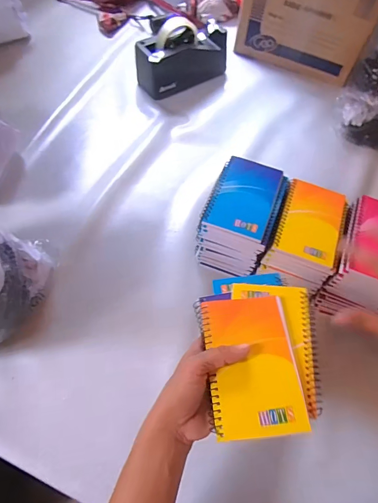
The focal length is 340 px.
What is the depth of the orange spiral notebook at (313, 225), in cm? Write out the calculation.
Endpoints: (325, 188), (304, 261)
Real size ~ 10.9 cm
Size in the image = sqrt((325 - 304)**2 + (261 - 188)**2) = 76 px
Distance = focal length * real size / size in the image = 340 * 10.9 / 76 = 48.8 cm
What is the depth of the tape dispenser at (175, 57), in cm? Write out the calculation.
Endpoints: (135, 57), (226, 57)
Real size ~ 19.5 cm
Size in the image = 226 - 135 = 91 px
Distance = focal length * real size / size in the image = 340 * 19.5 / 91 = 72.9 cm
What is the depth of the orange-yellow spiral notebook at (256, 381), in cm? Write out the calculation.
Endpoints: (247, 298), (264, 438)
Real size ~ 13.6 cm
Size in the image = sqrt((264 - 247)**2 + (438 - 298)**2) = 141 px
Distance = focal length * real size / size in the image = 340 * 13.6 / 141 = 32.8 cm
